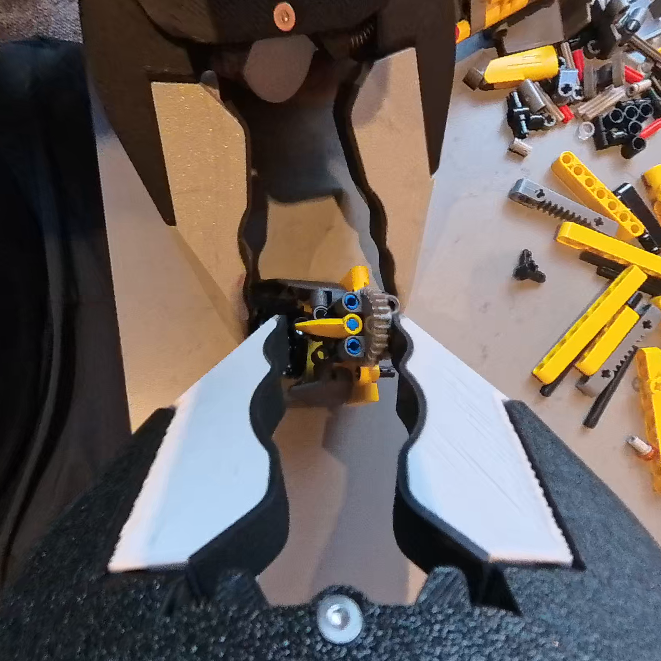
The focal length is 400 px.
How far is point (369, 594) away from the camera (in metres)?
0.180

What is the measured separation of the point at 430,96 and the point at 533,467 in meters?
0.120

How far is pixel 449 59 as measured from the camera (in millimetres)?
133

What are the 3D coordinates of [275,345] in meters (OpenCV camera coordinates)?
(-0.016, 0.005, 0.121)

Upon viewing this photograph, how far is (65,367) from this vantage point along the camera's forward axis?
0.893 ft

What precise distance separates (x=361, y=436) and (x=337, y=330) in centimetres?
7.1

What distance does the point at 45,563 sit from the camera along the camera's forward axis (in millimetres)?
60

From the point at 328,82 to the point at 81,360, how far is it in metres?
0.229

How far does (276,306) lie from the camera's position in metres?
0.165

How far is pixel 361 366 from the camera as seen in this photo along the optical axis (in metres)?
0.152

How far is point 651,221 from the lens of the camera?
0.199 m

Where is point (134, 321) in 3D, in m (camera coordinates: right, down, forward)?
(-0.093, -0.003, 0.195)

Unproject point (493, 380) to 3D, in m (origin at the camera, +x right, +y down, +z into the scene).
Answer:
(0.081, 0.026, 0.195)

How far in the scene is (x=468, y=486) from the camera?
0.234ft

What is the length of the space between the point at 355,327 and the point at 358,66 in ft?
0.272

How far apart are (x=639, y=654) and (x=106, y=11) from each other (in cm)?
16.6

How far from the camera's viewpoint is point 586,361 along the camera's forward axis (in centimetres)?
18.9

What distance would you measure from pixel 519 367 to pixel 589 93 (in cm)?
14.2
